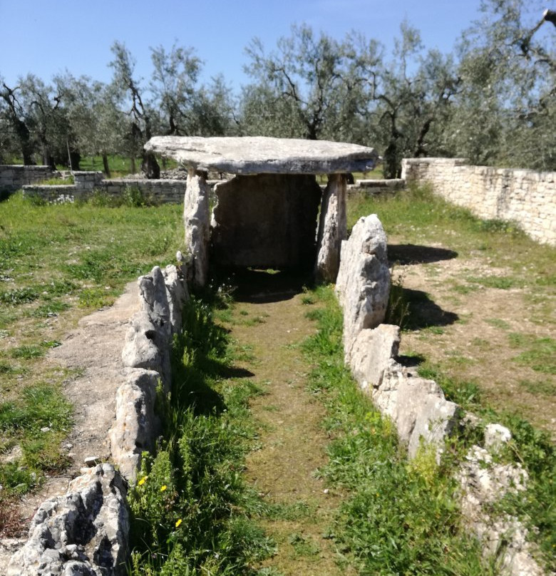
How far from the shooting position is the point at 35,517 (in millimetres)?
3045

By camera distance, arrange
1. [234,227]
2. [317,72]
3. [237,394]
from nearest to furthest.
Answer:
[237,394]
[234,227]
[317,72]

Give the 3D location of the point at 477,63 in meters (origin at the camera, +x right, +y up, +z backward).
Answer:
(5.40, 6.09, -14.62)

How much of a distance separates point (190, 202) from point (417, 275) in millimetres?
4660

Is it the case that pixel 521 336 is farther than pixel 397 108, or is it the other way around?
pixel 397 108

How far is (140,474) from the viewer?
400cm

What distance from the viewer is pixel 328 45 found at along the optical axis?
2169 centimetres

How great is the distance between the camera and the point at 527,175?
12648 mm

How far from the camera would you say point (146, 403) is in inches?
185

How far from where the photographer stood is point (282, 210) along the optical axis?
1170cm

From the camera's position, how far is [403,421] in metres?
5.01

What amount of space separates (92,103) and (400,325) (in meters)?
25.9

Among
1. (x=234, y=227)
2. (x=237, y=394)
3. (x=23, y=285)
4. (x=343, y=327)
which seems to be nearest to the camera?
(x=237, y=394)

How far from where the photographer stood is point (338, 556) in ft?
13.2

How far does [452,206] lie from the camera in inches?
626

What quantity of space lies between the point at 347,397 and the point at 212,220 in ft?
20.9

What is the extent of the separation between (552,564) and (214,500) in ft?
8.06

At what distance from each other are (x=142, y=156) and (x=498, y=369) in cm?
2185

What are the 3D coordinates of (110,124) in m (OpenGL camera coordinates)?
(-7.44, 7.25, -23.92)

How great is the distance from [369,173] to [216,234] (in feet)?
66.6

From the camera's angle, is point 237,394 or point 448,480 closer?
point 448,480

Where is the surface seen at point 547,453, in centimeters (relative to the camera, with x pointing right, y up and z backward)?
(197, -121, -394)

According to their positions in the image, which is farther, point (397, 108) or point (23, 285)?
point (397, 108)
